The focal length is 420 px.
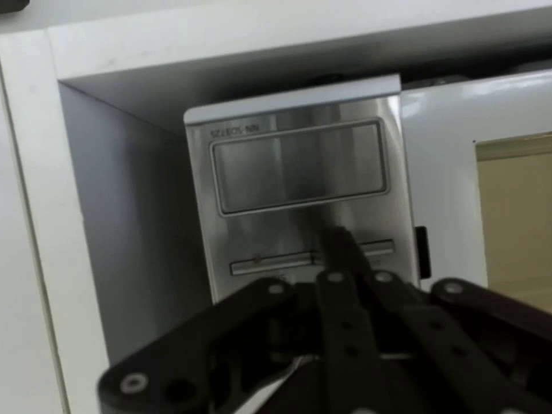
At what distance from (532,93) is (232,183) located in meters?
0.148

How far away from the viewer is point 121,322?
18.4 cm

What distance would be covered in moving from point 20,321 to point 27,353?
0.013 meters

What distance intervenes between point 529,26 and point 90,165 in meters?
0.190

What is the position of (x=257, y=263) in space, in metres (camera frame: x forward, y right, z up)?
(0.170, -0.007, -0.023)

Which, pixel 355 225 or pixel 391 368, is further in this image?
pixel 355 225

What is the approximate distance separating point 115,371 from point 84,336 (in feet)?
0.285

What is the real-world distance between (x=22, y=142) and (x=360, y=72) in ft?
0.508

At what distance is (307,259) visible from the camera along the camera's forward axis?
0.561ft

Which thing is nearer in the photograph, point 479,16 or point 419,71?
point 479,16

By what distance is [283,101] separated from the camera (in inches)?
6.33

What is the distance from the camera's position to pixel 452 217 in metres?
0.203

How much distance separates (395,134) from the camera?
0.544 feet

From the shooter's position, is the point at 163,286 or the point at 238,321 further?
the point at 163,286

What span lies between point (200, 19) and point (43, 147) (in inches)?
2.89

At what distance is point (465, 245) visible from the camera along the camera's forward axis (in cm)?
20.5

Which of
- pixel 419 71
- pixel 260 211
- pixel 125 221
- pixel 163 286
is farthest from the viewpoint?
pixel 163 286

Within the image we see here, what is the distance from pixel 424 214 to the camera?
0.202 m

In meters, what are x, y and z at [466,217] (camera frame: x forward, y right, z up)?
(0.204, 0.090, -0.005)

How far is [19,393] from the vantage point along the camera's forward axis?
16.0cm

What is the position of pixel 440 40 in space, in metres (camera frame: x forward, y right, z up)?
(0.176, 0.067, 0.068)

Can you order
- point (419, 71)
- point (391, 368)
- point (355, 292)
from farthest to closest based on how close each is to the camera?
point (419, 71) > point (355, 292) > point (391, 368)

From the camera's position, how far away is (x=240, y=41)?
14.7cm
